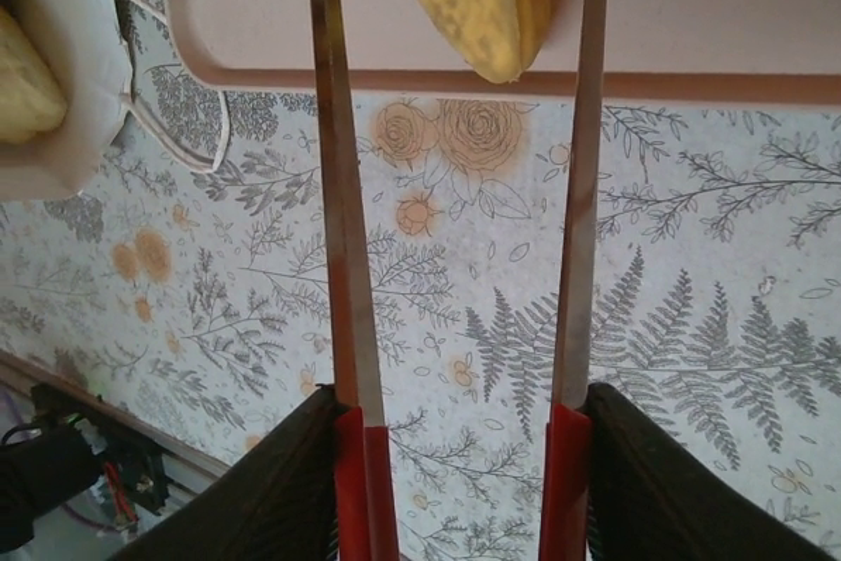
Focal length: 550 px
Operator: In the frame, is the bread located at column 33, row 102 right or left of the jaws? Return JSON.
Robot: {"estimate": "left"}
Operator: Does a forward move of 70cm leave the gripper's fingertips short of the bread located at column 33, row 102? Return JSON.
Robot: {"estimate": false}
